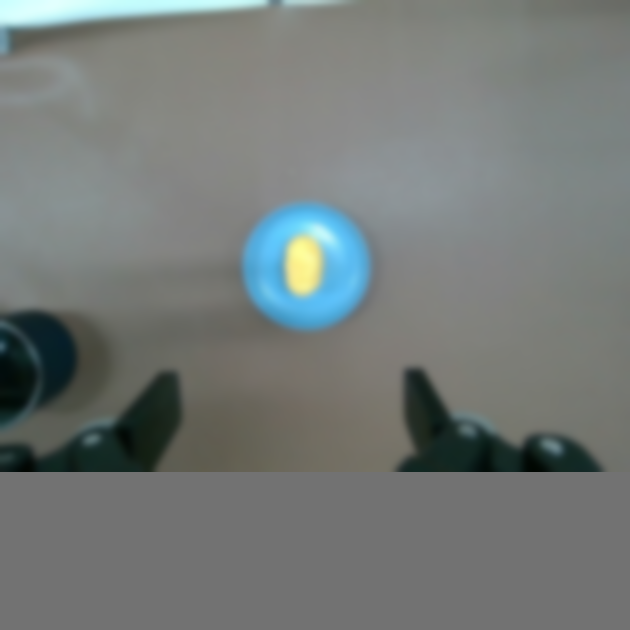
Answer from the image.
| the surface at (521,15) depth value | 0.579 m |
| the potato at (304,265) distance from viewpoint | 0.557 m |
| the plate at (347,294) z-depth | 0.604 m |
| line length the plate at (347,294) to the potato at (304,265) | 0.094 m |
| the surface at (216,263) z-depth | 0.627 m |
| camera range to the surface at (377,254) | 0.611 m |
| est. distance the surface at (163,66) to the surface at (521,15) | 0.569 m |
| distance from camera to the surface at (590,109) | 0.580 m |
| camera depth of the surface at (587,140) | 0.583 m |
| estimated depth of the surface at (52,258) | 0.643 m |
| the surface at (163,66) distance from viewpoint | 0.616 m |
